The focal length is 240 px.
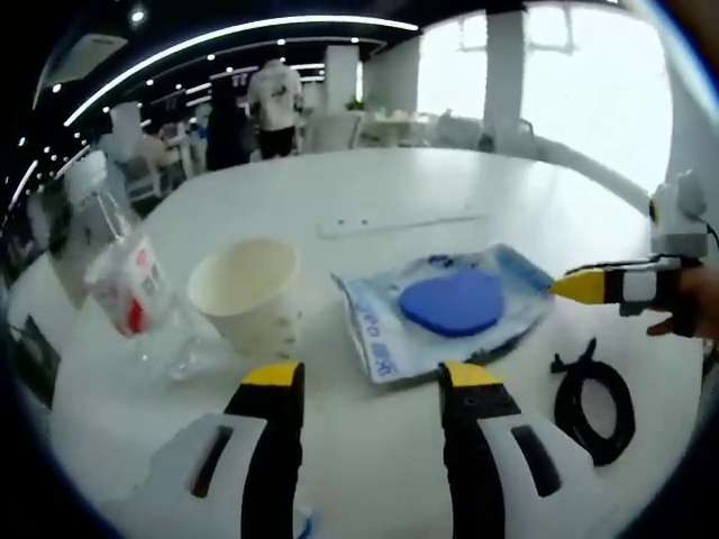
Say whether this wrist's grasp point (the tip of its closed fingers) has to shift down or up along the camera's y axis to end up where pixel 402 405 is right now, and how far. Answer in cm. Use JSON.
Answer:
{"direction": "down", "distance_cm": 4.5}

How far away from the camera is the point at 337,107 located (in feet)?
14.491

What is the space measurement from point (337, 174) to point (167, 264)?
1.384ft

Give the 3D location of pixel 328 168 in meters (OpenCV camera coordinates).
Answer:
(-0.106, -0.251, 0.593)

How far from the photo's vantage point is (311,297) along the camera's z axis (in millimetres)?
220

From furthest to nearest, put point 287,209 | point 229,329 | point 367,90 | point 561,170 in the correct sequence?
point 367,90 > point 561,170 > point 287,209 > point 229,329

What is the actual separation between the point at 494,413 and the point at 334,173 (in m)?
0.575

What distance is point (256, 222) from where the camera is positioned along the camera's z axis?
0.345 m

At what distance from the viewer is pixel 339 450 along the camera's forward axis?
11.2cm

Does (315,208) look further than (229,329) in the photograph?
Yes

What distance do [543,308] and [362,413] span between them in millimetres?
188

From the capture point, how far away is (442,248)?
0.288 m

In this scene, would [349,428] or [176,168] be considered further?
[176,168]

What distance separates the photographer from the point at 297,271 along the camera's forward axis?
0.131 m

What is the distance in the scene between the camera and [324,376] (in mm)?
156

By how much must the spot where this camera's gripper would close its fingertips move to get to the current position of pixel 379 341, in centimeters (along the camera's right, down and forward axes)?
(1.0, 0.6, 4.0)

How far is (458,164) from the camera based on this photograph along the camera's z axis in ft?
2.272

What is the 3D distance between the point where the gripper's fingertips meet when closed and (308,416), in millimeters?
63

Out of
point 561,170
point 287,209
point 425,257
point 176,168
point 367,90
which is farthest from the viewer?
point 367,90

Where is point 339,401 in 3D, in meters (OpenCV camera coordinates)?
(-0.019, 0.093, 0.141)

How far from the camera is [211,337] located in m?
0.174

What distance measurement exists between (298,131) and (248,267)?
2482 mm

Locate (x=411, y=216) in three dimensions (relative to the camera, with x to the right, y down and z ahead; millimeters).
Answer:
(67, -73, 360)

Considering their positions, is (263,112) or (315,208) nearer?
(315,208)

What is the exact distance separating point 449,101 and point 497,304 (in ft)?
12.474

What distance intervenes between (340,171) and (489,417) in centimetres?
59.7

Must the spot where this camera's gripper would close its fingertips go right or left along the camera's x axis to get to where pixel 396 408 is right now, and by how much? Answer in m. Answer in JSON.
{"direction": "right", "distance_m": 0.021}
